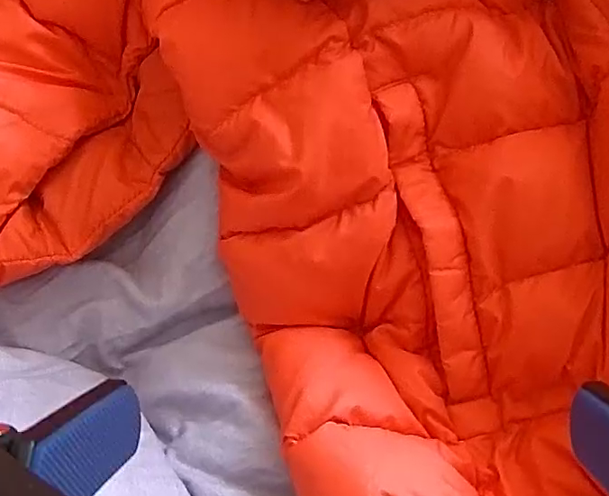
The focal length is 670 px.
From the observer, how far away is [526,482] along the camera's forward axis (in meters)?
0.21

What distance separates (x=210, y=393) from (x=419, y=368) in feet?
0.26

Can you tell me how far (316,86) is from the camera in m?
0.23

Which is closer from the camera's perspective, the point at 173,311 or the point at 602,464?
the point at 602,464

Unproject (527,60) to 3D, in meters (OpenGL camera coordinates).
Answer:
(0.081, 0.069, -0.232)

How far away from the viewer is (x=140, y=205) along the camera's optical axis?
26.1cm

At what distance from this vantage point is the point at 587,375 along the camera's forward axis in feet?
0.70

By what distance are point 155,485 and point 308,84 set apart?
149 millimetres

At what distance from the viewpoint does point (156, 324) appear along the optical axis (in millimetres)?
261

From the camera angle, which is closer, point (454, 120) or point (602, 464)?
point (602, 464)

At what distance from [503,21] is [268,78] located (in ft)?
0.29

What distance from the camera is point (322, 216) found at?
0.23m

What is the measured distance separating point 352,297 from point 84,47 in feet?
0.51

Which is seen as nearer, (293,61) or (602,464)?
(602,464)

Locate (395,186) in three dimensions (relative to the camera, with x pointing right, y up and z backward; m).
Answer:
(0.032, 0.022, -0.236)

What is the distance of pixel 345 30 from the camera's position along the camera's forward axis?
0.23m

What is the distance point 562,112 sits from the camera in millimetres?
232

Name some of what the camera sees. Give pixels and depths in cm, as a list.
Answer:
- orange hooded puffer jacket (536,78): 23.2 cm
